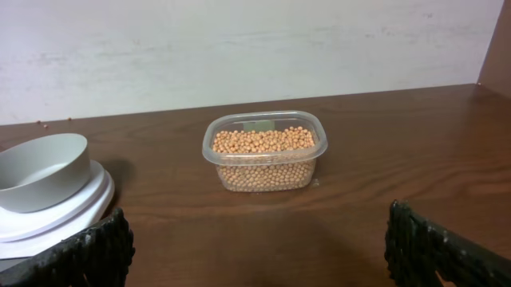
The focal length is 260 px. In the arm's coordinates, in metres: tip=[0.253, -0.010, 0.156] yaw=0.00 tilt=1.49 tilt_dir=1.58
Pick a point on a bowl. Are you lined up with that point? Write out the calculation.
Bowl: at (45, 166)
Where the gripper would land if lowered vertically: below the image
Offset right in the image ≈ -0.304 m
Offset up in the image ≈ 0.228 m
Image right, in the arm's axes = (cos(yaw), sin(yaw)) = (cos(0.00), sin(0.00)) = (1.000, 0.000)
Image up, in the arm's axes = (-sin(yaw), cos(yaw)) = (0.000, 1.000)
Move = offset right * image right + offset up * image up = -0.304 * (1.000, 0.000) + 0.228 * (0.000, 1.000) = (-0.304, 0.228) m
Target = tip + move = (0.253, -0.010) + (-0.304, 0.228) = (-0.051, 0.218) m
Length of the move = sqrt((-0.304)^2 + 0.228^2) = 0.380 m
Lined up (within 0.02 m)? 0.380 >= 0.02, so no
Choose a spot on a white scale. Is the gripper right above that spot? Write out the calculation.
White scale: at (33, 230)
Where the gripper would land if lowered vertically: below the image
Offset right in the image ≈ -0.254 m
Offset up in the image ≈ 0.129 m
Image right, in the arm's axes = (cos(yaw), sin(yaw)) = (cos(0.00), sin(0.00)) = (1.000, 0.000)
Image up, in the arm's axes = (-sin(yaw), cos(yaw)) = (0.000, 1.000)
Move = offset right * image right + offset up * image up = -0.254 * (1.000, 0.000) + 0.129 * (0.000, 1.000) = (-0.254, 0.129) m
Target = tip + move = (0.253, -0.010) + (-0.254, 0.129) = (-0.001, 0.119) m
Length of the move = sqrt((-0.254)^2 + 0.129^2) = 0.285 m
Lined up (within 0.02 m)? 0.285 >= 0.02, so no
